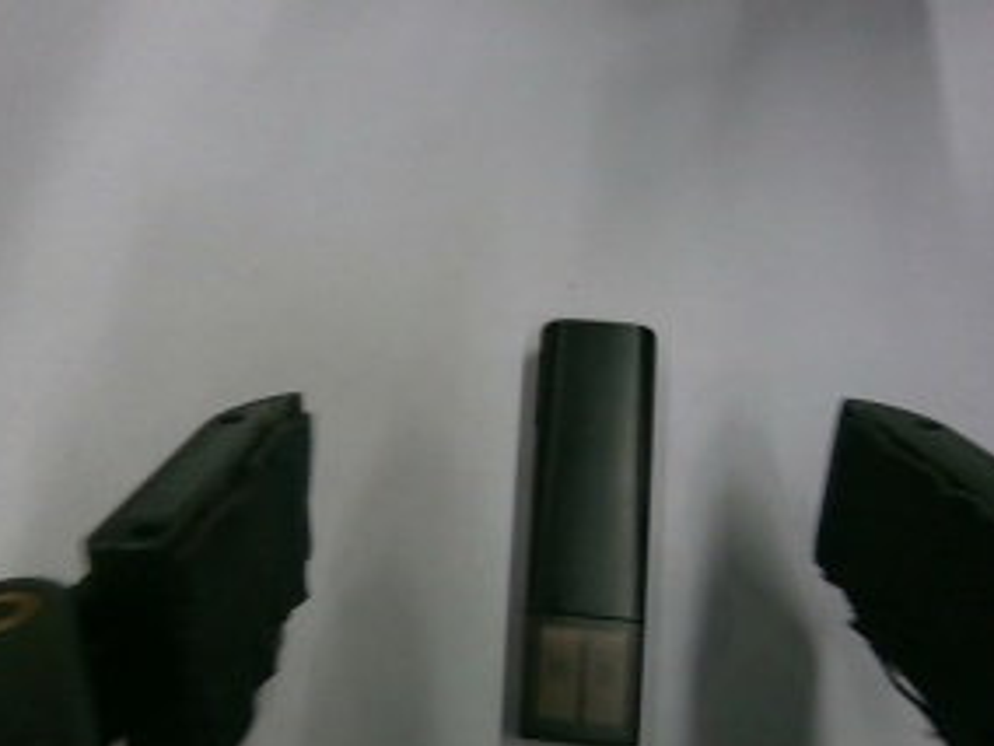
Input: Would a 0.03 meters slot accommodate the black stick at x=589, y=527 widthwise? Answer yes or no.
Output: yes
Input: I'm curious how long the black stick at x=589, y=527 is. No need to be exact. Answer in a sentence.
Output: The longest measurement of the black stick at x=589, y=527 is around 0.06 meters.
